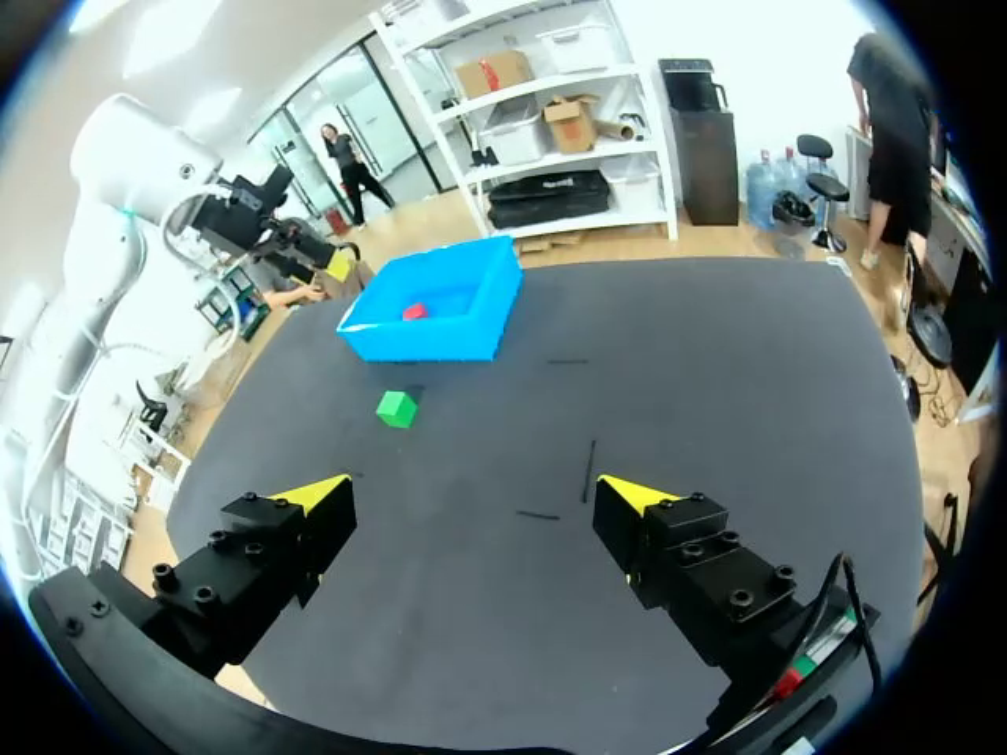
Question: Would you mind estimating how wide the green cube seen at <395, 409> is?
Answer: about 0.043 m

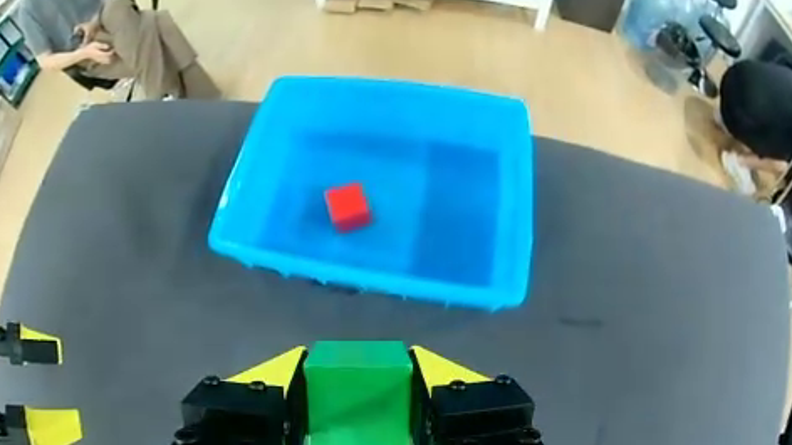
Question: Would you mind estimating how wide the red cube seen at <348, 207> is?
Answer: about 0.033 m

